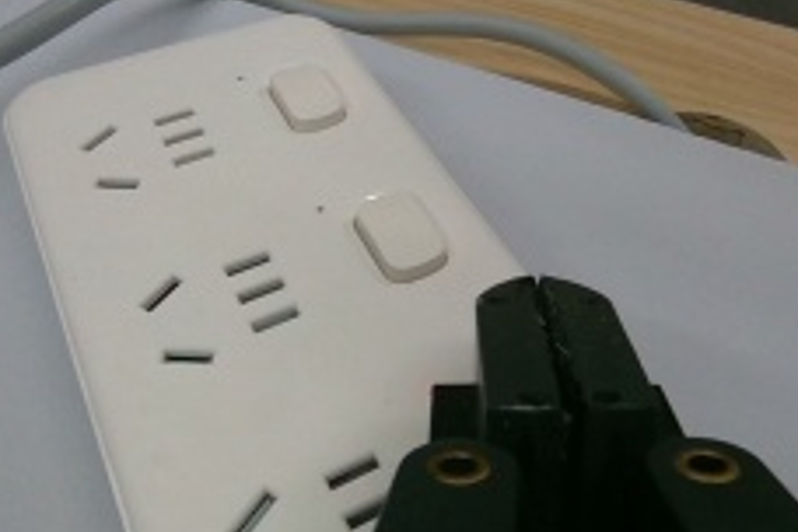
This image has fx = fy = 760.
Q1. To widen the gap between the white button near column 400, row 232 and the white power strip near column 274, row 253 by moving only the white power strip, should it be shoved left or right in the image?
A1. Left.

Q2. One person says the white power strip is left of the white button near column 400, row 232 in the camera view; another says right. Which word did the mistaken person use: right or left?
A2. Right.

